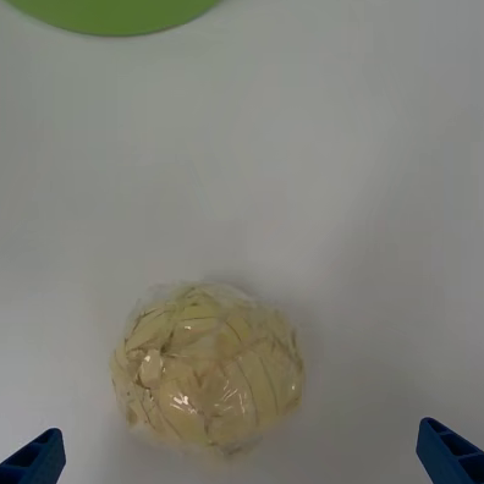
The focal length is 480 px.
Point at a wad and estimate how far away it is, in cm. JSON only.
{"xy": [209, 368], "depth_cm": 14.6}
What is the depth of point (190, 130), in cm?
21.7
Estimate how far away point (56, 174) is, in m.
0.205
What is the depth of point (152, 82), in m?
0.218
